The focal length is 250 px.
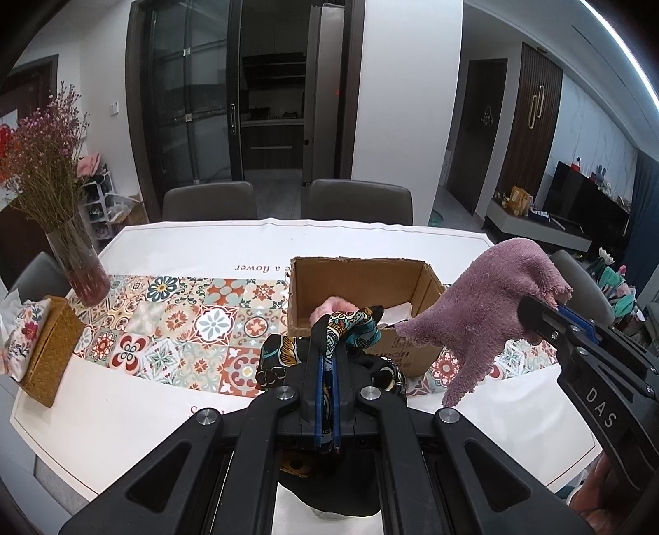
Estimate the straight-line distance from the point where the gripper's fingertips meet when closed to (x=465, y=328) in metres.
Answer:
0.108

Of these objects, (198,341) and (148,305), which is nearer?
(198,341)

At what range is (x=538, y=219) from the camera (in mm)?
2013

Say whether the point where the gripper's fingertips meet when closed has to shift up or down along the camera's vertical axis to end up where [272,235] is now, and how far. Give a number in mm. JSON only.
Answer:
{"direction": "up", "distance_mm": 171}

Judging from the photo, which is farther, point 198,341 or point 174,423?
point 198,341

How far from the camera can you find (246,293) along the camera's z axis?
560mm

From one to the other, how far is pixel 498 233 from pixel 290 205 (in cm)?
226.0

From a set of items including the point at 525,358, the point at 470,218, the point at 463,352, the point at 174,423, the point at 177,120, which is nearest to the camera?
the point at 463,352

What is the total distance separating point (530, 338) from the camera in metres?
0.126

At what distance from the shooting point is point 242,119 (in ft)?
9.715

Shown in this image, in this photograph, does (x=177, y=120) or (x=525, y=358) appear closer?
(x=525, y=358)

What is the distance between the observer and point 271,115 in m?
3.060

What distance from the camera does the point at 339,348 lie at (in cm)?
10.7

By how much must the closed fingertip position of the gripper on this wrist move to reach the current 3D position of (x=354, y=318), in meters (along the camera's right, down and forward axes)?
(0.013, -0.016, -0.011)

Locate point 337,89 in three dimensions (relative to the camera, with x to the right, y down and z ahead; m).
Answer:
(0.068, -1.188, 1.256)

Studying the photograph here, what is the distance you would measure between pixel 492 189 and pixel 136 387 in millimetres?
3207

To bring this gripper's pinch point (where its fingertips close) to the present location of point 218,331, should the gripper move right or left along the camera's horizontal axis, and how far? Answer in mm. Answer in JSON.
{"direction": "left", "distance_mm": 218}

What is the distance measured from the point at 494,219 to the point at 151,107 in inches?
130.28

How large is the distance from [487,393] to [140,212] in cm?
221.7

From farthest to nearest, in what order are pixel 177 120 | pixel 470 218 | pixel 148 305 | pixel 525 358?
pixel 470 218 → pixel 177 120 → pixel 148 305 → pixel 525 358

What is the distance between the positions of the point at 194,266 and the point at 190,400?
1.253ft

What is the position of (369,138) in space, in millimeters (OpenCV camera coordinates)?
(259, -853, 1342)

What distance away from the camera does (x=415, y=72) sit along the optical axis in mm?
1027

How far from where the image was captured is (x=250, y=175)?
3.239 metres

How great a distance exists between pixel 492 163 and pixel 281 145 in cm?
272.7

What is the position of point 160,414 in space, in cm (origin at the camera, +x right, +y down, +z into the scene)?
(-28.9, 23.3, 32.3)

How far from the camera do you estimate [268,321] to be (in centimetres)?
50.3
